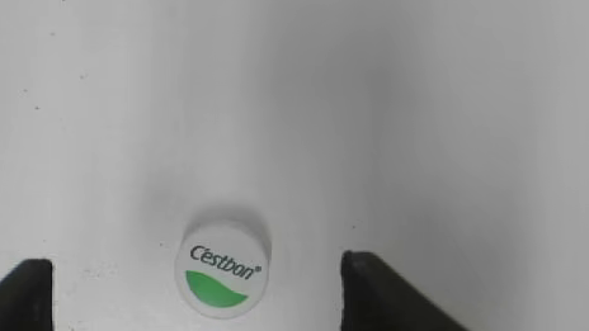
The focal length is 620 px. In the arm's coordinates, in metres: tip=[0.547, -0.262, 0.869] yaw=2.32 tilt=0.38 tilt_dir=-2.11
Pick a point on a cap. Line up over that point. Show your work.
Cap: at (225, 268)
Going straight down, the gripper lands at: (219, 241)
Gap right in the picture ≈ 0.002 m
Gap up in the picture ≈ -0.008 m
Picture right, in the arm's axes = (cos(yaw), sin(yaw)) = (cos(2.32), sin(2.32)) = (-0.681, 0.732)
Picture up, in the arm's axes = (-sin(yaw), cos(yaw)) = (-0.732, -0.681)
Move = gap right × picture right + gap up × picture up = 0.002 × (-0.681, 0.732) + (-0.008) × (-0.732, -0.681) = (0.004, 0.007) m
New position = tip + move = (0.547, -0.262) + (0.004, 0.007) = (0.551, -0.255) m
Length of the move = √(0.004² + 0.007²) = 0.008 m
Lined up before moving (within 0.02 m)? 0.008 < 0.02, so yes
